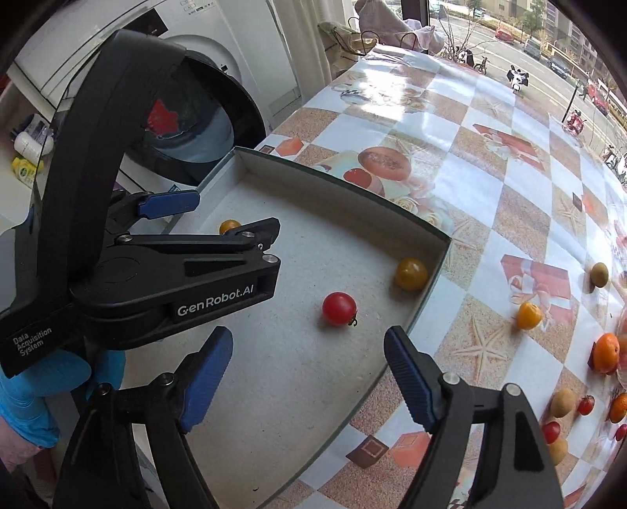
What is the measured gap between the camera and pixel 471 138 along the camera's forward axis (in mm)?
194

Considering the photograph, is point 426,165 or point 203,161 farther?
point 203,161

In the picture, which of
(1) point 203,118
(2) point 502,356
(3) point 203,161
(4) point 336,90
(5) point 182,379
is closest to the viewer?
(5) point 182,379

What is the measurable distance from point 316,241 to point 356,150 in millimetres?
109

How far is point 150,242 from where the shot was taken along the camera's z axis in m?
0.09

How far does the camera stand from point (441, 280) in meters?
0.16

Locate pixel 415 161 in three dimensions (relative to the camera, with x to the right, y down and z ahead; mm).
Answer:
(104, -102, 199)

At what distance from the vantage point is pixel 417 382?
0.07 m

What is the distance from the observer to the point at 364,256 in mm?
177

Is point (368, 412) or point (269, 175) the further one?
point (269, 175)

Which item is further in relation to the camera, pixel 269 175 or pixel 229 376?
pixel 269 175

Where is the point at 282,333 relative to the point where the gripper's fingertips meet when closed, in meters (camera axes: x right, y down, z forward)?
(-0.019, 0.011, 0.041)

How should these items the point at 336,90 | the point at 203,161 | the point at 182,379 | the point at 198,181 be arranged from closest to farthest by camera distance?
the point at 182,379 → the point at 336,90 → the point at 203,161 → the point at 198,181

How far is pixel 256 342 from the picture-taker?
0.563 ft

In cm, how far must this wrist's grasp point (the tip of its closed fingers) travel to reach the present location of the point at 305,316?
4.2

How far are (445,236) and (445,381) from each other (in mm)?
99

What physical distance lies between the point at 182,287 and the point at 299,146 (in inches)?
8.65

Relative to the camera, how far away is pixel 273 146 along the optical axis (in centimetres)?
24.8

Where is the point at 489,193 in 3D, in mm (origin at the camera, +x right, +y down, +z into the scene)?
(170, -69, 170)

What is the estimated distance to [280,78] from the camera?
96.9cm

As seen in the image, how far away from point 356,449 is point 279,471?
6.1cm

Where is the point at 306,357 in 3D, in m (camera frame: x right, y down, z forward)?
(-0.001, 0.063, 0.161)

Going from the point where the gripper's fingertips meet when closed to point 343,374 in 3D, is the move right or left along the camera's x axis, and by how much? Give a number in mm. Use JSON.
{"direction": "right", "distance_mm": 23}

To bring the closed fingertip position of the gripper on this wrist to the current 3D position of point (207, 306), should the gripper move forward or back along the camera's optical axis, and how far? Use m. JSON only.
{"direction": "back", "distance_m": 0.049}

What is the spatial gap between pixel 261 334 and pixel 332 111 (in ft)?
0.85

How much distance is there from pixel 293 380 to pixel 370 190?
0.547 feet

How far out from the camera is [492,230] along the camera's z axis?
0.523 ft
